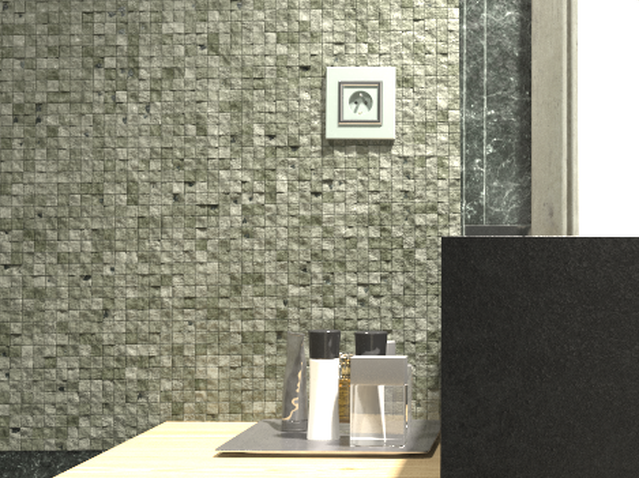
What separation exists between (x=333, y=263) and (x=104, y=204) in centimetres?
42

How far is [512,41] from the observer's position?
208 cm

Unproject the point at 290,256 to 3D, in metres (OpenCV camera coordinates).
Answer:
(-0.05, 0.03, 2.15)

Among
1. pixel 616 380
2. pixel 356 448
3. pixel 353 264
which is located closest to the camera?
pixel 616 380

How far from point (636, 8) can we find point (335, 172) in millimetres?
604

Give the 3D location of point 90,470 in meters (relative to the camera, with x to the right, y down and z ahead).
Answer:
(-0.31, 0.32, 1.73)

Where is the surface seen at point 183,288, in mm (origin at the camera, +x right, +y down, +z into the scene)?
(-235, 85, 2179)

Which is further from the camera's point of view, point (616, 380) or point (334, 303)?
point (334, 303)

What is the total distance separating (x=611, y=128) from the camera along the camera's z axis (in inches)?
79.1

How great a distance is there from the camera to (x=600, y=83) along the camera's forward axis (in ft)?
6.60

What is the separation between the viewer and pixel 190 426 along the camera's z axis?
2113mm

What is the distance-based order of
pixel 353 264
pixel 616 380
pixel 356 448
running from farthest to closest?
pixel 353 264
pixel 356 448
pixel 616 380

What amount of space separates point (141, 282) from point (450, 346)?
0.85 meters

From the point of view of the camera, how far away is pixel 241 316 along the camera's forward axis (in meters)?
2.16

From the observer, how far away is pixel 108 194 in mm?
2204

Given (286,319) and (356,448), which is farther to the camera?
(286,319)

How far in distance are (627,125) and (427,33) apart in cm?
39

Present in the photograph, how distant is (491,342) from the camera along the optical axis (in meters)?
1.48

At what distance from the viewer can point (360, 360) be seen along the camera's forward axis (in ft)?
6.07

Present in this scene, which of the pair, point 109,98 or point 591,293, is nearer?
point 591,293

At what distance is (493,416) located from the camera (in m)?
1.48

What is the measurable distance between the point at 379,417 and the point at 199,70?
11.8 m

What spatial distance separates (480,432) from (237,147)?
865 millimetres
